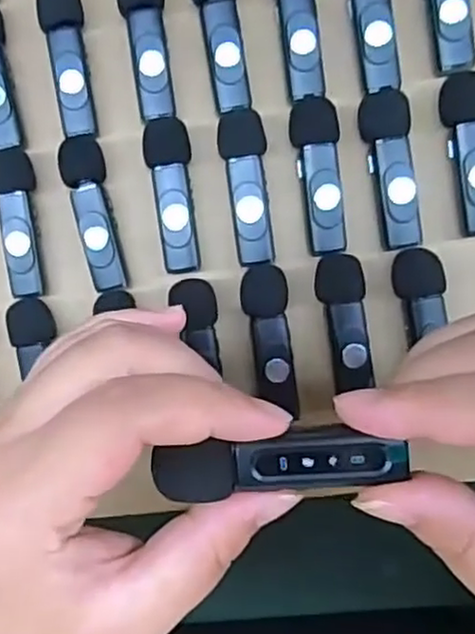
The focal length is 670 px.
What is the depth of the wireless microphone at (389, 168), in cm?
27.6
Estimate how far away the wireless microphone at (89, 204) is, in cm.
28.9
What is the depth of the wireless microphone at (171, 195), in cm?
28.4
